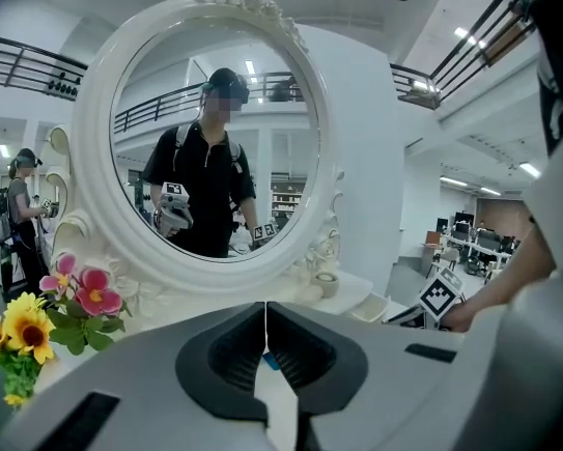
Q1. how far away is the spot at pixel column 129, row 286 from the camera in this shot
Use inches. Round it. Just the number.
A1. 6

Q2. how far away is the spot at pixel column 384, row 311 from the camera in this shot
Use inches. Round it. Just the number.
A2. 14

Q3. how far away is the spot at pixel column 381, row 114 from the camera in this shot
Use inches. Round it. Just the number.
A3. 24

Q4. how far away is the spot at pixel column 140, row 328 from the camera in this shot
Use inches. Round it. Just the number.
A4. 7

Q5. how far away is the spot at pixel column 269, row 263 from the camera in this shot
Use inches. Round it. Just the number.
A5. 12

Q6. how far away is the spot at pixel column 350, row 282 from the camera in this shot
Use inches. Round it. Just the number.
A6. 18

